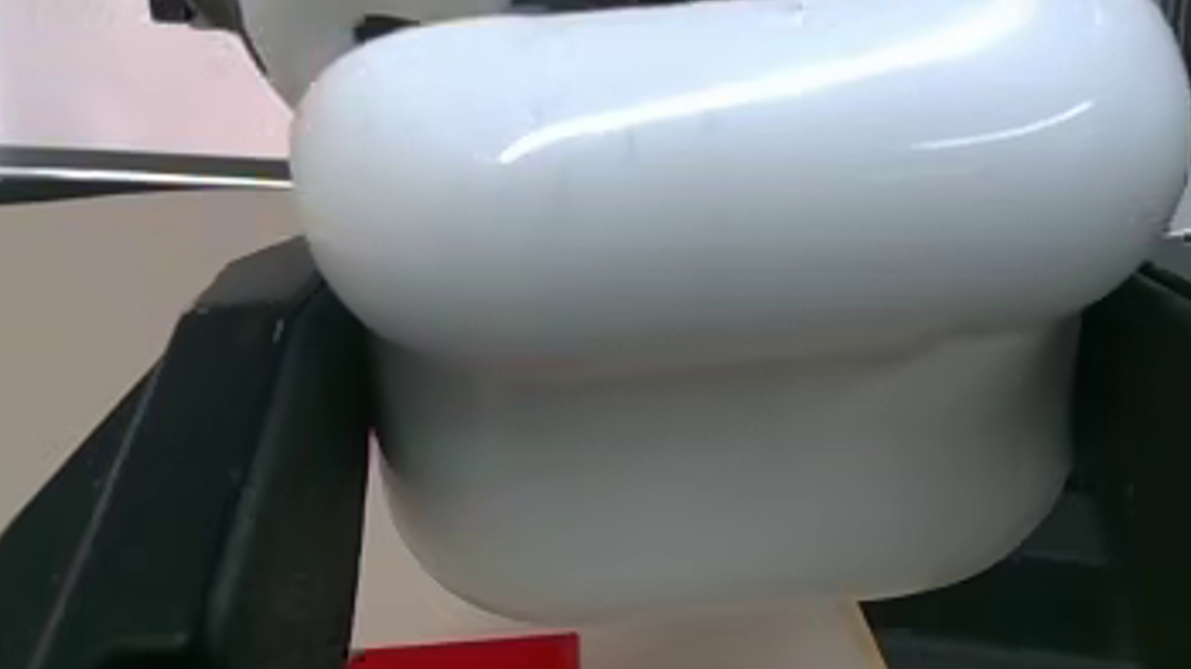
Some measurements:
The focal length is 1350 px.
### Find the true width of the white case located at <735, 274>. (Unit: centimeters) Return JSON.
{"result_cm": 4.5}

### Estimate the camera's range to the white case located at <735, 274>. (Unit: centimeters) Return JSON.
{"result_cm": 7.6}

